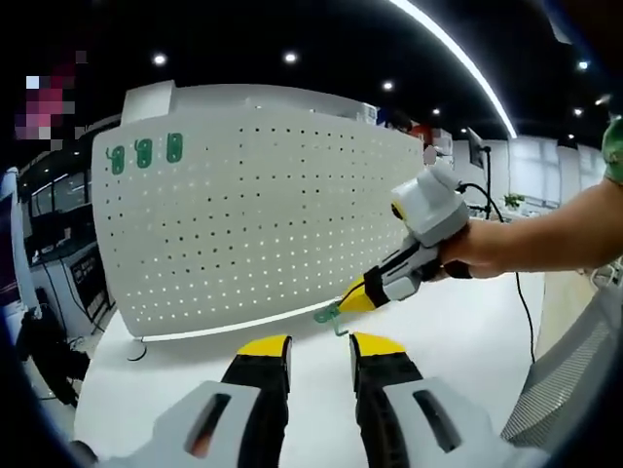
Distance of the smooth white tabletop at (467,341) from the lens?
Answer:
around 9.6 inches
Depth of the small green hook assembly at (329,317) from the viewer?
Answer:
around 9.6 inches
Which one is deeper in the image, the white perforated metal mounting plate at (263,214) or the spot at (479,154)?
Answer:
the spot at (479,154)
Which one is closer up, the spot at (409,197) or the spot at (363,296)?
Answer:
the spot at (409,197)
